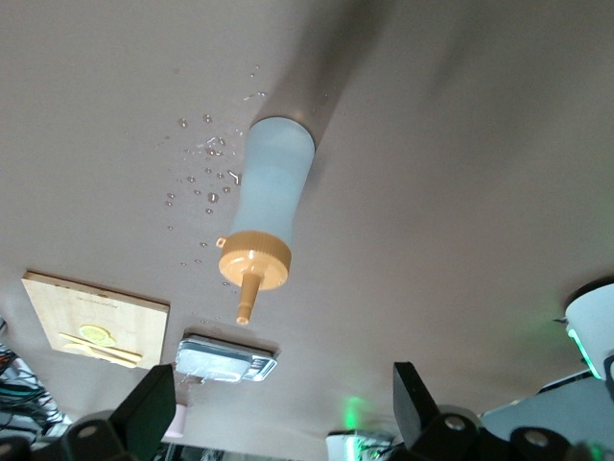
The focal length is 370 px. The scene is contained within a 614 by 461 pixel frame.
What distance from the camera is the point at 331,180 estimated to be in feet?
1.361

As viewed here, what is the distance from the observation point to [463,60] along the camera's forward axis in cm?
30.3

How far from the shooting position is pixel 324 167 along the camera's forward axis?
40.2cm

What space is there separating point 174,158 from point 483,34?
0.319 meters

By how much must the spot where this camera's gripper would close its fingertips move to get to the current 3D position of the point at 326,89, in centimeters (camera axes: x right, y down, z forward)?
(2.7, -18.8, 17.0)

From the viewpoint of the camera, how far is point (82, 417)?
144.2 centimetres

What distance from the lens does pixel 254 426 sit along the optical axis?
1.333 m

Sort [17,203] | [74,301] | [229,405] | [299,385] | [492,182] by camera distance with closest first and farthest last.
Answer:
[492,182]
[17,203]
[74,301]
[299,385]
[229,405]

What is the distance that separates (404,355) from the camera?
75.7cm

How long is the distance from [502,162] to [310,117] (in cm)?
20.1

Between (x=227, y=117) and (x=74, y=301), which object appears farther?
(x=74, y=301)

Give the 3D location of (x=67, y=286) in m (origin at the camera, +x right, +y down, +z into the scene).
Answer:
(-0.410, 0.093, 0.625)

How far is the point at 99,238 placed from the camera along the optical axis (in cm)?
53.4

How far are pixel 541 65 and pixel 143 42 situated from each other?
0.333 m

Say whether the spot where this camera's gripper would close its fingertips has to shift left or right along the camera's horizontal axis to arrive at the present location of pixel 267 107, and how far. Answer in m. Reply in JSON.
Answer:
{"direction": "left", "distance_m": 0.029}

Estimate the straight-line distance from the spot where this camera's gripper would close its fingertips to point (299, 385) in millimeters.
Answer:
859

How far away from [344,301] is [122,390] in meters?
0.890

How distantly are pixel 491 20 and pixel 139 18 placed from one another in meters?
0.277

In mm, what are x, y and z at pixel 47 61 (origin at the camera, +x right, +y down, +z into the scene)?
(-237, -154, 333)

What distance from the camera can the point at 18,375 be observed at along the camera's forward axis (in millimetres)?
1076

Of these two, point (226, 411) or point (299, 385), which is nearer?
point (299, 385)

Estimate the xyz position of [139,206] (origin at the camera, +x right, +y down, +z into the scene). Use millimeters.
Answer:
(-217, -33, 474)

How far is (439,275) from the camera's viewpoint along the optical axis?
1.752ft

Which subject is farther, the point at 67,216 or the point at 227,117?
the point at 67,216

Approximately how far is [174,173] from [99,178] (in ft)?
0.318

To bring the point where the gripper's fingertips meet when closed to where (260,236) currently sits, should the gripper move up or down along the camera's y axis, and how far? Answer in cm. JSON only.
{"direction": "up", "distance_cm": 5.6}

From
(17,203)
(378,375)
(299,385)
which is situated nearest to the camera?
(17,203)
